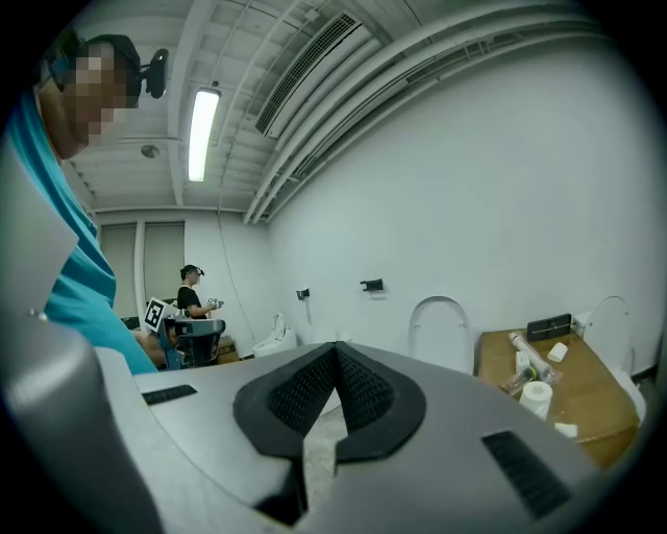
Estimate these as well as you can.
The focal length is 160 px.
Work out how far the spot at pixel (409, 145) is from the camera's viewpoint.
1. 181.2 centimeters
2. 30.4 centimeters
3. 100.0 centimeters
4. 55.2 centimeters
3
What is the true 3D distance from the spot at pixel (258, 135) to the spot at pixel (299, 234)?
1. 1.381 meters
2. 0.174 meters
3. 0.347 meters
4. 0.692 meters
1
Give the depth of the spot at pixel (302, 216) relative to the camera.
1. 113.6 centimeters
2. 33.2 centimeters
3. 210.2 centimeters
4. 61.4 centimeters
3
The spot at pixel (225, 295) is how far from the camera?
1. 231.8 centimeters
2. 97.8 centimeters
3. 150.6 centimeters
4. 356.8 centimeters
1
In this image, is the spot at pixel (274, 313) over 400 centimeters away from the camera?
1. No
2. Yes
1
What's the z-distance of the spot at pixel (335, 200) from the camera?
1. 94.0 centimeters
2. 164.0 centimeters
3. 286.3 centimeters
2
